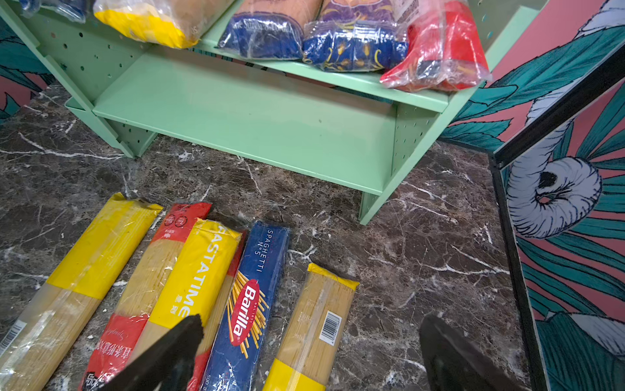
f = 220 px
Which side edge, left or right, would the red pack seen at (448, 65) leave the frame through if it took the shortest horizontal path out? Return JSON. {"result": "right"}
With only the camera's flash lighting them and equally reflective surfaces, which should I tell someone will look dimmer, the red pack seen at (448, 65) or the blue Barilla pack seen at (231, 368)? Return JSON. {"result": "the blue Barilla pack"}
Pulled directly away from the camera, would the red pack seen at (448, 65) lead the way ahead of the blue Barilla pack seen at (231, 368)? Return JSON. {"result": "no"}
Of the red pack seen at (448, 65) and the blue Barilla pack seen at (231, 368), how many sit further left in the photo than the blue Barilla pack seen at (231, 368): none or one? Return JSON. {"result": "none"}
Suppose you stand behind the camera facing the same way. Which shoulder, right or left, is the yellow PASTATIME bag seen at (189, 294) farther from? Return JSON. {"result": "right"}
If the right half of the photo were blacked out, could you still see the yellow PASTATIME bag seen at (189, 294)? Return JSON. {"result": "yes"}
